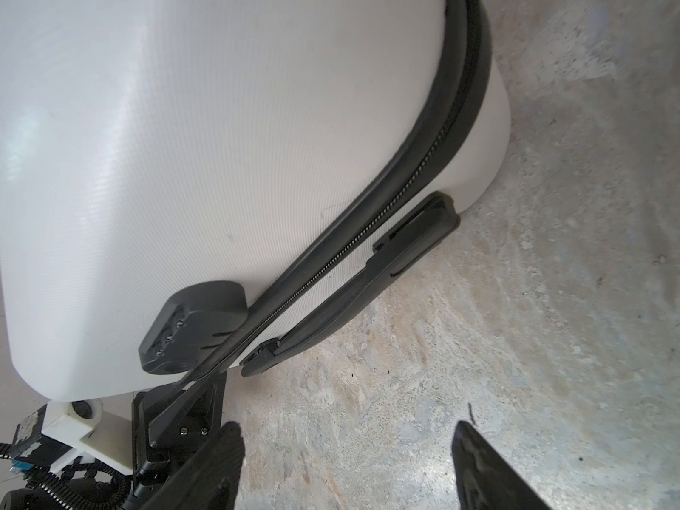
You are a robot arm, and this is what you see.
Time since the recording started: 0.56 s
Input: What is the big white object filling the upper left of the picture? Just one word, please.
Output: Suitcase
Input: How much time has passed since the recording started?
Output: 0.56 s
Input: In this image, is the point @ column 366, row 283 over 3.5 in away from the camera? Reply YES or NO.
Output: YES
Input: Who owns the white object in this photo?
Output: I can't tell who owns it from the photo.
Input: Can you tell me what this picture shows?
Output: A white suitcase with a black zipper, handle and combination lock rests on a mottled grey floor, with parts of a robot arm and gripper visible around the lower edge.
